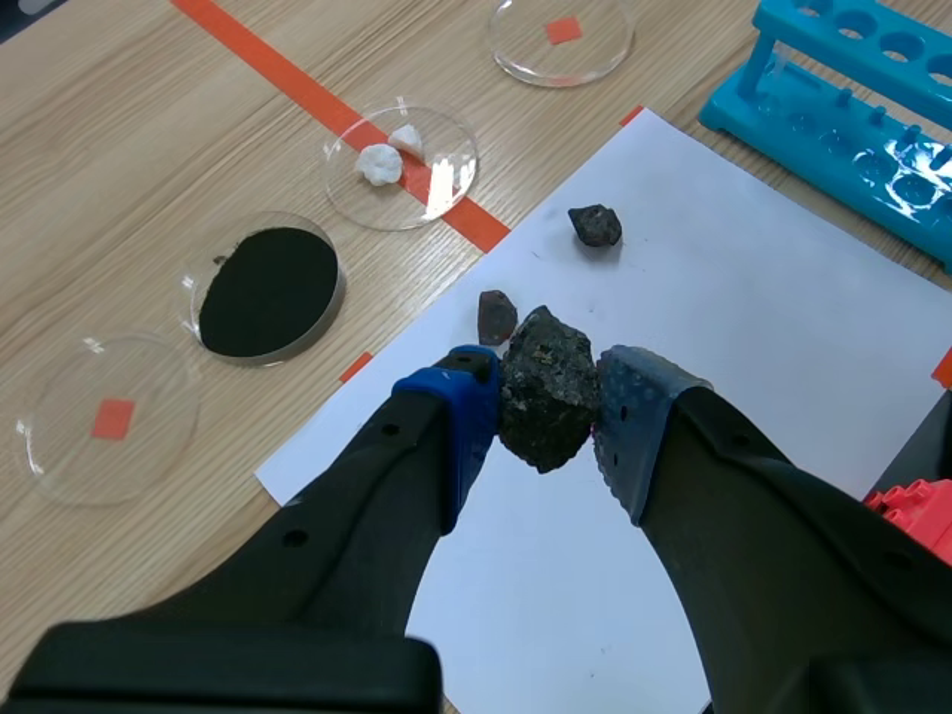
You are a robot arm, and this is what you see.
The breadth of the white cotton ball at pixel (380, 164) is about 1 in.
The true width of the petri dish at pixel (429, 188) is 4 in.
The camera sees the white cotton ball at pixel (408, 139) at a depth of 13 in.
